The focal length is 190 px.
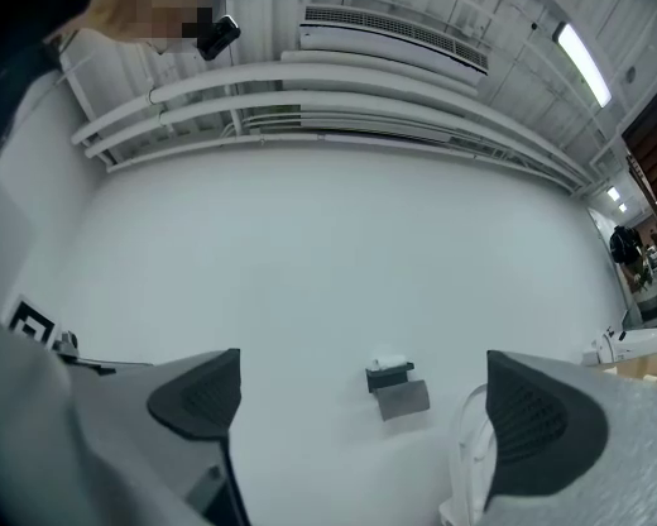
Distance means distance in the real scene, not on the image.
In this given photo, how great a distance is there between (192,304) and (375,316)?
0.846m

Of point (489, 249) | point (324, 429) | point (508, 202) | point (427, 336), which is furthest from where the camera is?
point (508, 202)

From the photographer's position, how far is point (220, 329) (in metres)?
0.763

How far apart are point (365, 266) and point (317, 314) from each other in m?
0.325

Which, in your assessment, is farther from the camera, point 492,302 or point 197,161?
point 197,161

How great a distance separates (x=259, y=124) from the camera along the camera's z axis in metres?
1.174

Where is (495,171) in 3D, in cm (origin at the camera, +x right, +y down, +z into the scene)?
(175.2, -98.9, 145.1)

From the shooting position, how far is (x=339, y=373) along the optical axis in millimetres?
707

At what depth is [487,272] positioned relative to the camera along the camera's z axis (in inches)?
36.73

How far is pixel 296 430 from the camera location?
0.605 meters

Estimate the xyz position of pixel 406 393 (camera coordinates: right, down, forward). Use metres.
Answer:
(0.275, 0.488, 0.587)

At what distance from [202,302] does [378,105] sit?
5.001 feet

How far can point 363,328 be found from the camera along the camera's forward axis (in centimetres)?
78.8

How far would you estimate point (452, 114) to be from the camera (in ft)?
3.512

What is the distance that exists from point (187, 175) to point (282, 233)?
0.913 meters

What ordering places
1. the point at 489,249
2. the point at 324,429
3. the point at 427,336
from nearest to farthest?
1. the point at 324,429
2. the point at 427,336
3. the point at 489,249

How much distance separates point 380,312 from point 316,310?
287 millimetres

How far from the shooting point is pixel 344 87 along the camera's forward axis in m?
0.982

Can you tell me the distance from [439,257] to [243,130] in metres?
1.551

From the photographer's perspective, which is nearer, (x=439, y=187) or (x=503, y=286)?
(x=503, y=286)

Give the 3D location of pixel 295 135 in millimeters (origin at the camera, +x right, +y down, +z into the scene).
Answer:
(-248, -869, 1171)

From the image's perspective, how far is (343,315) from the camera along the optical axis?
808 mm

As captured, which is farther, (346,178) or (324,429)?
(346,178)
